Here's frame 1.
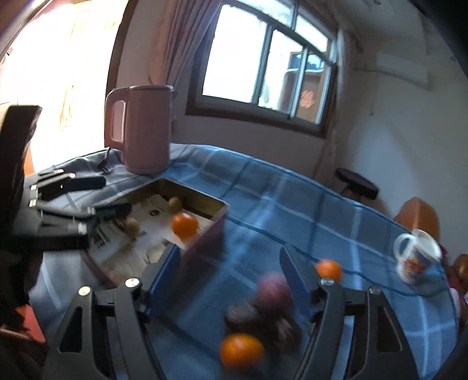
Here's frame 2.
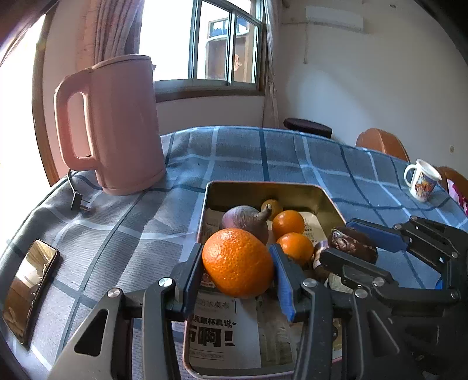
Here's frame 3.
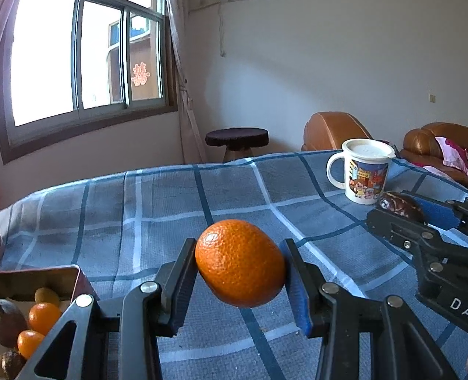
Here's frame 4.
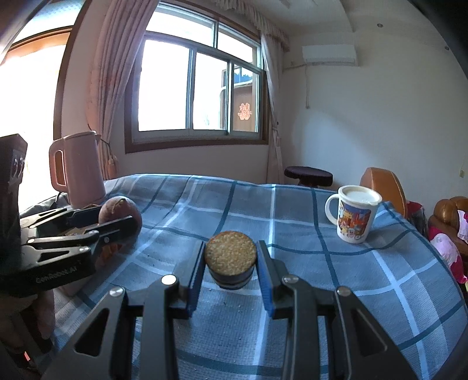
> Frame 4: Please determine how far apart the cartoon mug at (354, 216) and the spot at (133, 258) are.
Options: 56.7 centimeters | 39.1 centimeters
39.1 centimeters
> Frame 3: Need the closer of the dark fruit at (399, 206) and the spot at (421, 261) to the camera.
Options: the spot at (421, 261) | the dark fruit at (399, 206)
the spot at (421, 261)
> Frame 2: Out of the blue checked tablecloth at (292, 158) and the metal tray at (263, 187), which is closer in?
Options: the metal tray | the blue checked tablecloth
the metal tray
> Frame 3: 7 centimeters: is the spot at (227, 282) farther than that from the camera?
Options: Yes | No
Yes
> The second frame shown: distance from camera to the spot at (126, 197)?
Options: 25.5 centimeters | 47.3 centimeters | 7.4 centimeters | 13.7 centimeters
25.5 centimeters
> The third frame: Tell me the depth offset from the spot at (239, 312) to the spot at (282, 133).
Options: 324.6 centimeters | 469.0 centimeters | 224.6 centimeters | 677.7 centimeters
224.6 centimeters
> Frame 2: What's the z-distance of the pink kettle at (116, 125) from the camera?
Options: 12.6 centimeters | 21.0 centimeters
21.0 centimeters
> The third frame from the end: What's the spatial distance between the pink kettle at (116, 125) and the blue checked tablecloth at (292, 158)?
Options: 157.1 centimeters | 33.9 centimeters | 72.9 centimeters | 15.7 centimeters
33.9 centimeters
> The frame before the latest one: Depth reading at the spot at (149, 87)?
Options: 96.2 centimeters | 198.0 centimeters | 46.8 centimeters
198.0 centimeters
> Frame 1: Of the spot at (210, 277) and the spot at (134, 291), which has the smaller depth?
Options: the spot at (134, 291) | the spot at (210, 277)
the spot at (134, 291)
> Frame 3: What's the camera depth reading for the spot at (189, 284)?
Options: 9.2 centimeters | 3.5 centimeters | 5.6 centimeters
9.2 centimeters
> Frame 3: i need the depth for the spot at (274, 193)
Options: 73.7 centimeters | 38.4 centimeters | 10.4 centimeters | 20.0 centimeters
38.4 centimeters
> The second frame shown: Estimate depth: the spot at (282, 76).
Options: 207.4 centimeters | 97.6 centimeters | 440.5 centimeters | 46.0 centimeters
207.4 centimeters
